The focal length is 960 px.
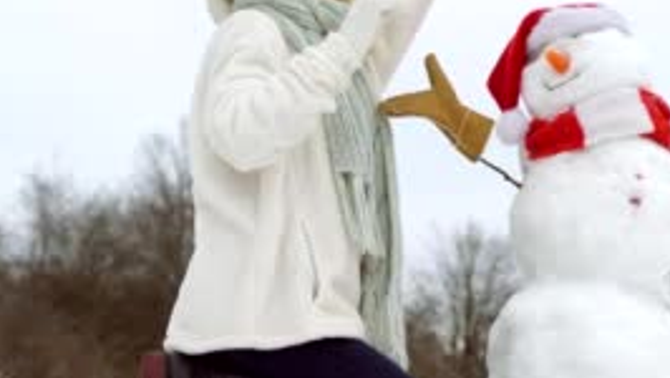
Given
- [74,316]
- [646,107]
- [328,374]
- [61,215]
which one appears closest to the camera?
[328,374]

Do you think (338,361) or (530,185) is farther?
(530,185)

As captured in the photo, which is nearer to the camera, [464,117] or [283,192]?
[283,192]

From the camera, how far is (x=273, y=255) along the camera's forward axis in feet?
7.44

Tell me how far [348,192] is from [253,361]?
0.48m

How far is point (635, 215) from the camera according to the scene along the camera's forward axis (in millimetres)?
2559

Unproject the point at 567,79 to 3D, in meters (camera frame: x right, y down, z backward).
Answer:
(0.67, -0.32, -2.73)

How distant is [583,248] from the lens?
2569 millimetres

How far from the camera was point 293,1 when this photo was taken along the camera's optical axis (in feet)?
8.46

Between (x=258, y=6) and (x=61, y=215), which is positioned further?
(x=61, y=215)

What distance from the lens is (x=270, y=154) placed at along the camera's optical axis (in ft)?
7.36

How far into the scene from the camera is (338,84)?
89.4 inches

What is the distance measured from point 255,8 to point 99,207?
26.0 meters

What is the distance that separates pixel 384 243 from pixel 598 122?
705mm

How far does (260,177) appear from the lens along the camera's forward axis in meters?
2.36

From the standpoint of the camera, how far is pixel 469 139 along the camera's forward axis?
3.06 metres

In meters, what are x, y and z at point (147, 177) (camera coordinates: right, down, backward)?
(-4.62, -0.27, -25.09)

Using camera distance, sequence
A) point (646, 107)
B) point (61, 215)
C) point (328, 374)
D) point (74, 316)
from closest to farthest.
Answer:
point (328, 374)
point (646, 107)
point (74, 316)
point (61, 215)

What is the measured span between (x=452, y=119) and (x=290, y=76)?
94cm

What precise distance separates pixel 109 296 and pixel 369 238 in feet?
70.3

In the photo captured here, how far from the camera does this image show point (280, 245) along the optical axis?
2.30m

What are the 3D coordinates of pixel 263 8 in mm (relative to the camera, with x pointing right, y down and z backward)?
(-179, -462, -2545)

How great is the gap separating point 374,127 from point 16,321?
56.5 ft
